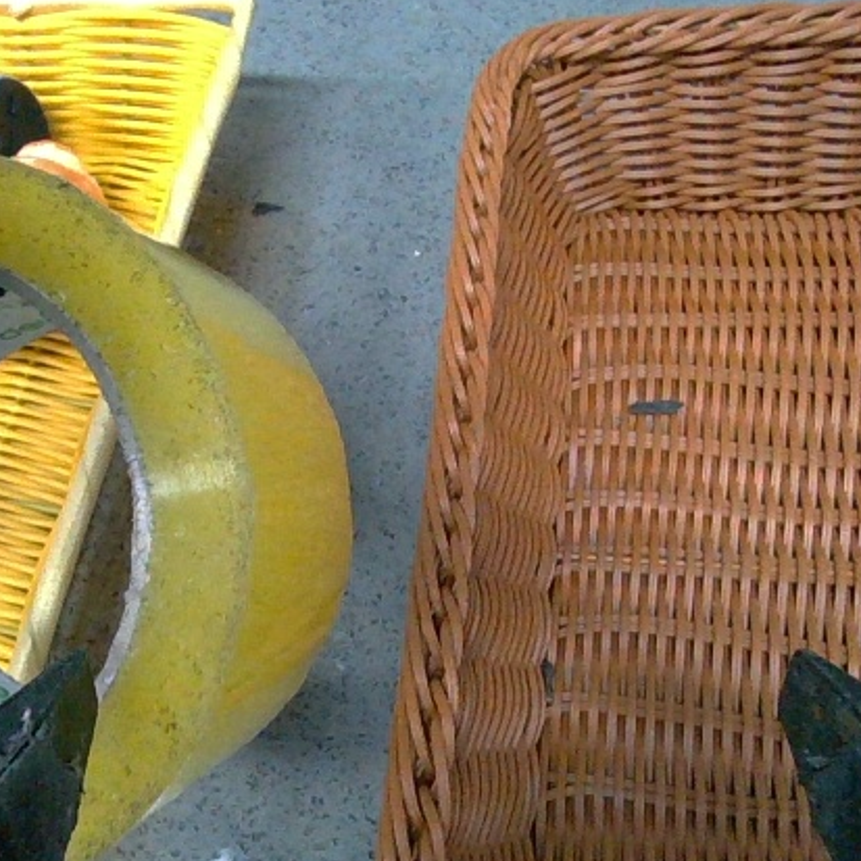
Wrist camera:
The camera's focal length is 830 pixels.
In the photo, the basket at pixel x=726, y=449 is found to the right of the gripper.
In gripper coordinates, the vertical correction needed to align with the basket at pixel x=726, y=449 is 0.049 m down.
